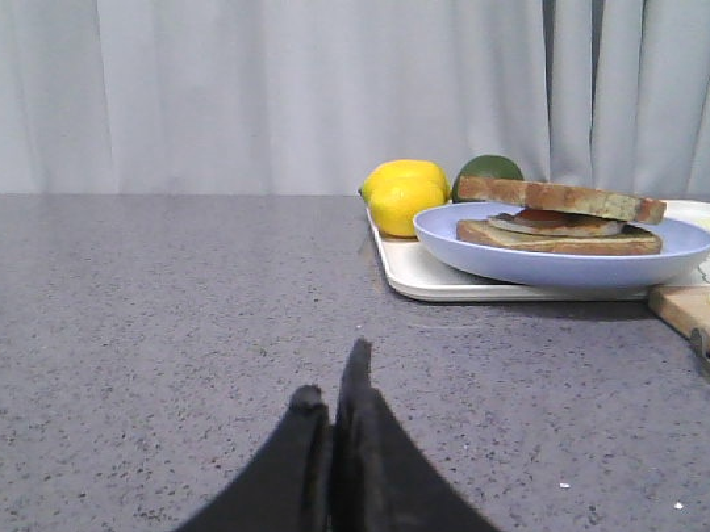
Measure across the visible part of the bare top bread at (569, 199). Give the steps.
Physical size ≈ 16.1 cm
Edge pixels: (457, 184), (663, 212)
Size in pixels = √((663 - 457)² + (212 - 184)²) = 208 px
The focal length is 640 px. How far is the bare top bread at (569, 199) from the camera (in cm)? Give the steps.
Depth = focal length × physical size / size in pixels = 640 × 16.1 / 208 = 49.5 cm
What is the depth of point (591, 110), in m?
0.779
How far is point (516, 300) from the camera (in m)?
0.460
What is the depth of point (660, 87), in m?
0.770
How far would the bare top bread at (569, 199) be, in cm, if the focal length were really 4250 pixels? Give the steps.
Depth = focal length × physical size / size in pixels = 4250 × 16.1 / 208 = 329.0 cm
